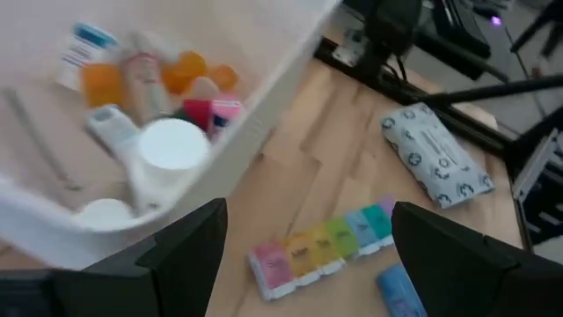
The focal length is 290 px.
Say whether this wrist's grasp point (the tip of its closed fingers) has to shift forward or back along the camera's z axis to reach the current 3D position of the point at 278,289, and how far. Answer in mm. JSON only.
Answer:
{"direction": "forward", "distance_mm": 181}

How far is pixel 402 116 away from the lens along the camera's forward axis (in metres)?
0.52

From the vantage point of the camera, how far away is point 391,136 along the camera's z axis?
0.51 metres

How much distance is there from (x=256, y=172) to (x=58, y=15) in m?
0.29

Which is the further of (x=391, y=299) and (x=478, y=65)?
(x=478, y=65)

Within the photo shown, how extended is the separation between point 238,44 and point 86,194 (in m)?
0.30

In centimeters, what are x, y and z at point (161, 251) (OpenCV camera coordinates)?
(-2.8, 2.1, 6.5)

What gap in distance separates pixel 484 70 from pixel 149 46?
0.84 m

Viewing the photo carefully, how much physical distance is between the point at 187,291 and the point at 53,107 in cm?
33.3

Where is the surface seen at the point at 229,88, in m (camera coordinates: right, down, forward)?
(-0.087, -0.116, 0.451)

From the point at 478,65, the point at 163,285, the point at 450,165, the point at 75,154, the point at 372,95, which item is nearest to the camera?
the point at 163,285

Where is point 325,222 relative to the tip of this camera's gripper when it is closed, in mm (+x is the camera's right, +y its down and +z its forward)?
(40, 56, 241)

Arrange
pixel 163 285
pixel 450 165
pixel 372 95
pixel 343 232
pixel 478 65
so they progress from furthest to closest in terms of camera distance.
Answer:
1. pixel 478 65
2. pixel 372 95
3. pixel 450 165
4. pixel 343 232
5. pixel 163 285

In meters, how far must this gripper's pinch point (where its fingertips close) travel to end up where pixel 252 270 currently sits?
0.23

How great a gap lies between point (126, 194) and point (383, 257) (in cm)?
31.5

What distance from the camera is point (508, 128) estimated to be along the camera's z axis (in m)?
0.63

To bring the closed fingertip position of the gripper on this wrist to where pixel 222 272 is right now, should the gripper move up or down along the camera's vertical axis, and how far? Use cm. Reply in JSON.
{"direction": "down", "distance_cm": 9.8}

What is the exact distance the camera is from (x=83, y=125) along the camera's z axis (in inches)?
12.11

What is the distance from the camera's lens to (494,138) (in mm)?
620

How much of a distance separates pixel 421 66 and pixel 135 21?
2.253 feet

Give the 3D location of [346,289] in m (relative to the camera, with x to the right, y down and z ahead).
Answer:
(0.072, 0.149, 0.330)

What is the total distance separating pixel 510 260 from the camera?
0.06 meters

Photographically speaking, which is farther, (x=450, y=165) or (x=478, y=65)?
(x=478, y=65)

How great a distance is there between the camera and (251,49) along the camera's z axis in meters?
0.45

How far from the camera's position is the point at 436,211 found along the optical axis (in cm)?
45.7

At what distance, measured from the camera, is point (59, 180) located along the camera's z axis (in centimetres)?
26.4

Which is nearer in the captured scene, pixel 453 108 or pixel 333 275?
pixel 333 275
